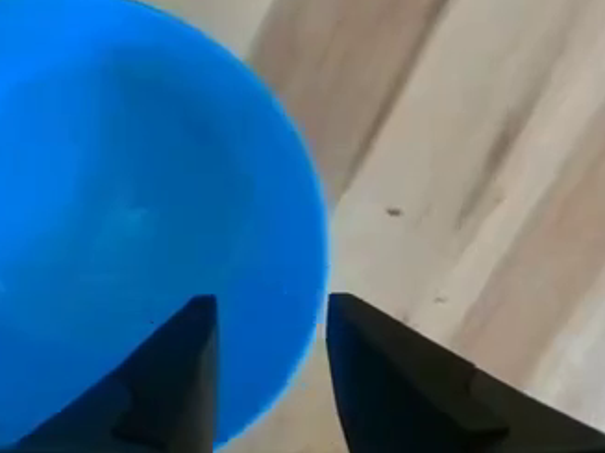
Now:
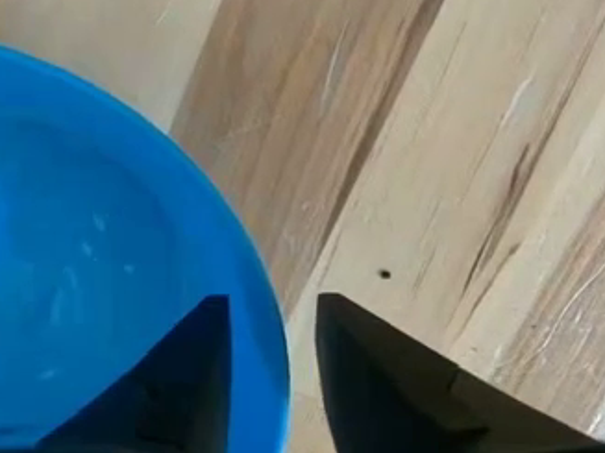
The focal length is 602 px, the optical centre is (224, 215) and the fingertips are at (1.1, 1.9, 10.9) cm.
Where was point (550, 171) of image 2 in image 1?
[530, 136]
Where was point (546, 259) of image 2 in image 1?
[523, 210]
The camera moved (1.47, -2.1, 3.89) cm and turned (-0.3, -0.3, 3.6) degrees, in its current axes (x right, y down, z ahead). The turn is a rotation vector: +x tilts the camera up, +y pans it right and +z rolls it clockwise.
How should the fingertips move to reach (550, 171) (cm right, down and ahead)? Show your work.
Same point in image 1: (530, 136)
Lens distortion: small
With the camera's turn undone = (530, 136) rotated by (0.3, 0.3, -3.6) degrees = (529, 113)
Disparity in y = 113 - 171 = -58 px
Pixels from centre = 113 - 215 = -102 px
Depth = (focal length * move down - pixels from centre * move ahead) / disparity = (602 * (-2.1) - (-102) * 3.89) / (-58) = (-1264.2 - (-396.78)) / (-58) = -867.42 / (-58) = 15.0 cm
Right of the camera = (x - centre x) * depth / focal length = (550 - 224) * 15.0 / 602 = 8.1 cm
Down from the camera = (y - centre y) * depth / focal length = (171 - 215) * 15.0 / 602 = -1.1 cm
Offset = (right, down, depth) - fingertips = (8.1, -1.1, 15.0) - (1.1, 1.9, 10.9) = (7.0, -3.0, 4.1) cm
Is that point where the fingertips would close? no
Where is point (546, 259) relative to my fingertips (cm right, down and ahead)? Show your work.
Same point in image 1: (523, 210)
Lens distortion: small
With the camera's turn undone = (523, 210) rotated by (0.3, 0.3, -3.6) degrees = (526, 188)
Disparity in y = 188 - 259 = -71 px
Pixels from centre = 188 - 215 = -27 px
Depth = (focal length * move down - pixels from centre * move ahead) / disparity = (602 * (-2.1) - (-27) * 3.89) / (-71) = (-1264.2 - (-105.03)) / (-71) = -1159.17 / (-71) = 16.3 cm
Right of the camera = (x - centre x) * depth / focal length = (546 - 224) * 16.3 / 602 = 8.7 cm
Down from the camera = (y - centre y) * depth / focal length = (259 - 215) * 16.3 / 602 = 1.2 cm
Offset = (right, down, depth) - fingertips = (8.7, 1.2, 16.3) - (1.1, 1.9, 10.9) = (7.6, -0.7, 5.4) cm
Is that point where the fingertips would close? no
